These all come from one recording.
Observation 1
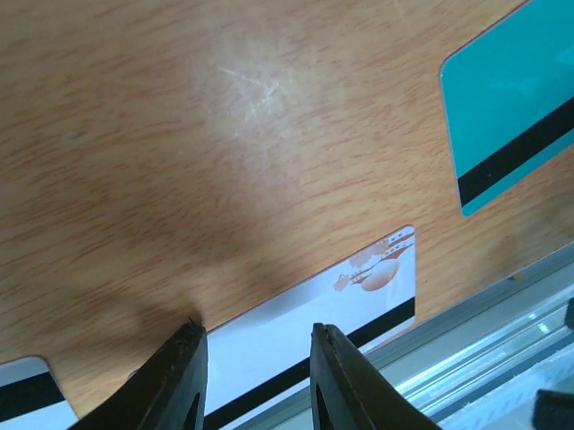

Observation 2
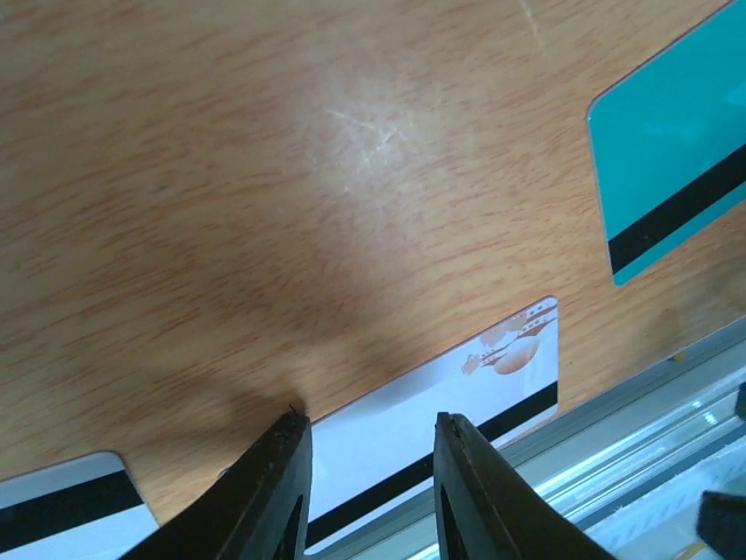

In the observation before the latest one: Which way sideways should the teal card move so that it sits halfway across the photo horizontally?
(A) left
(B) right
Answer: A
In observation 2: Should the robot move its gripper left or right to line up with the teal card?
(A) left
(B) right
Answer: B
